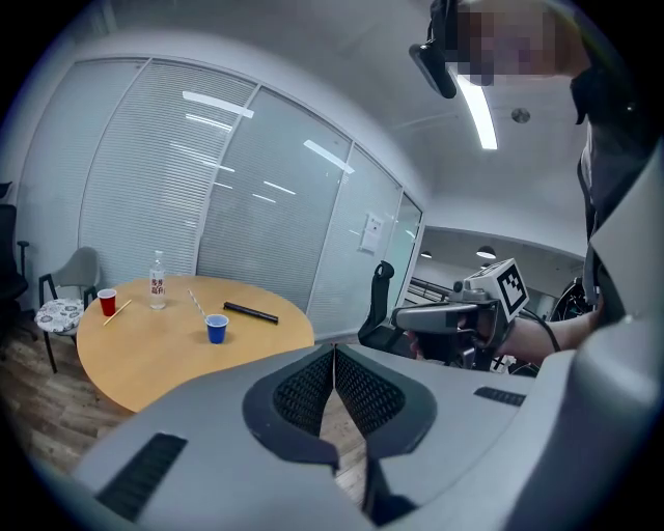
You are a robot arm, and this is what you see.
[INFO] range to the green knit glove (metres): Can't see any green knit glove.
[INFO] viewer distance to the spot at (239, 356) (metres): 0.4
[INFO] the blue cup depth from viewpoint (metres): 0.4
